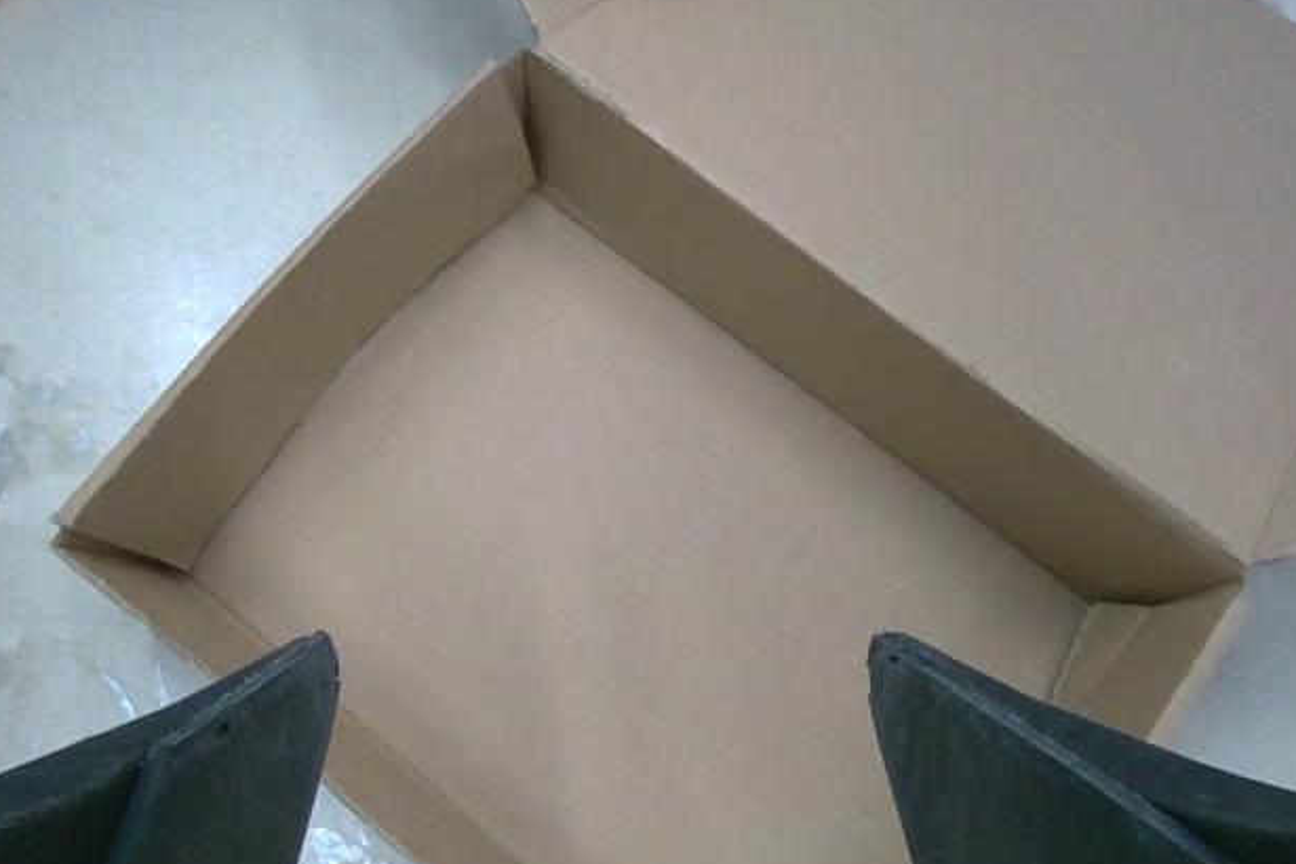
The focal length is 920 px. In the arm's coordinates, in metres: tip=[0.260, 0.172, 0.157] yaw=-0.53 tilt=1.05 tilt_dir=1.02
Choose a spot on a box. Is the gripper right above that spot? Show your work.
Box: at (905, 298)
Going straight down, the gripper lands at: (592, 659)
Offset right in the image: about 0.089 m
Offset up in the image: about 0.100 m
Image right, in the arm's axes = (cos(yaw), sin(yaw)) = (cos(-0.53), sin(-0.53)) = (0.863, -0.506)
Image up, in the arm's axes = (-sin(yaw), cos(yaw)) = (0.506, 0.863)
Move = offset right * image right + offset up * image up = 0.089 * (0.863, -0.506) + 0.100 * (0.506, 0.863) = (0.127, 0.041) m
Goal = tip + move = (0.260, 0.172) + (0.127, 0.041) = (0.387, 0.213) m
Distance to move = sqrt(0.127^2 + 0.041^2) = 0.133 m
Lined up (within 0.02 m)? 0.133 >= 0.02, so no
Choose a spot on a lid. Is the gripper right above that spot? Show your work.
Lid: at (1098, 171)
Going straight down, the gripper lands at: (592, 659)
Offset right in the image: about 0.161 m
Offset up in the image: about 0.151 m
Image right, in the arm's axes = (cos(yaw), sin(yaw)) = (cos(-0.53), sin(-0.53)) = (0.863, -0.506)
Image up, in the arm's axes = (-sin(yaw), cos(yaw)) = (0.506, 0.863)
Move = offset right * image right + offset up * image up = 0.161 * (0.863, -0.506) + 0.151 * (0.506, 0.863) = (0.215, 0.049) m
Goal = tip + move = (0.260, 0.172) + (0.215, 0.049) = (0.475, 0.221) m
Distance to move = sqrt(0.215^2 + 0.049^2) = 0.221 m
Lined up (within 0.02 m)? 0.221 >= 0.02, so no
